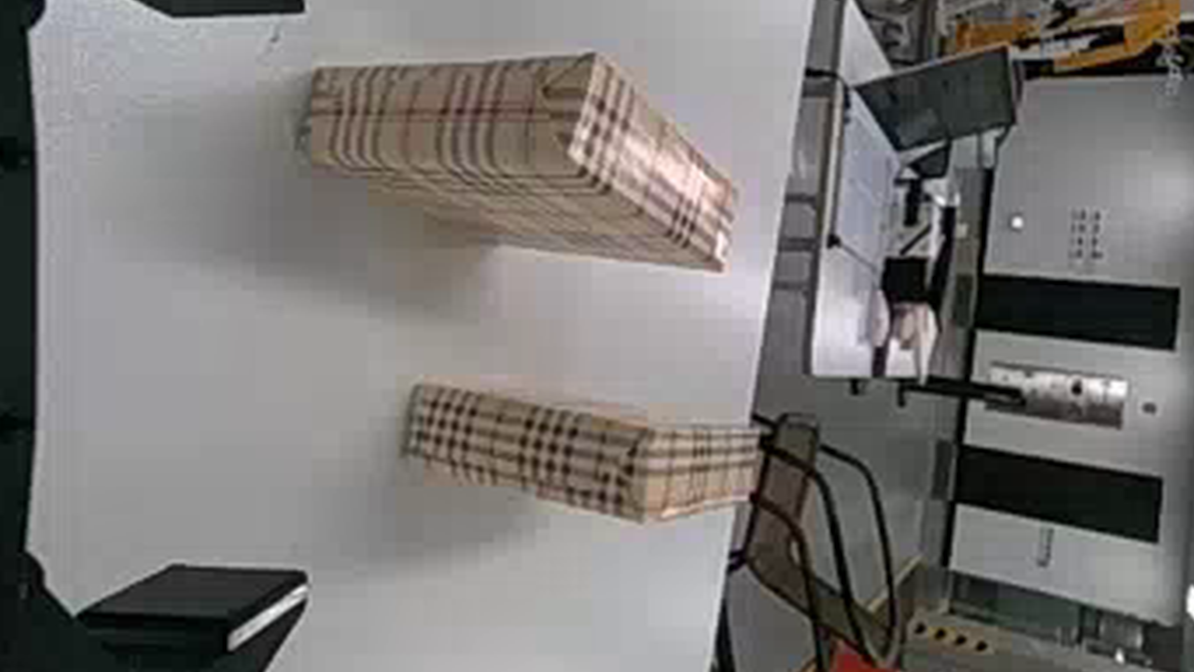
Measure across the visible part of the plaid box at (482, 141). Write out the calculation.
Real size: about 12.9 cm
Opposite edges: (307, 120), (721, 172)
Apparent size = sqrt((721 - 307)^2 + (172 - 120)^2) = 417 px
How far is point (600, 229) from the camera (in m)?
0.247
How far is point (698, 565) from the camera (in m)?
0.554
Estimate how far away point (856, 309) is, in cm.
135.5
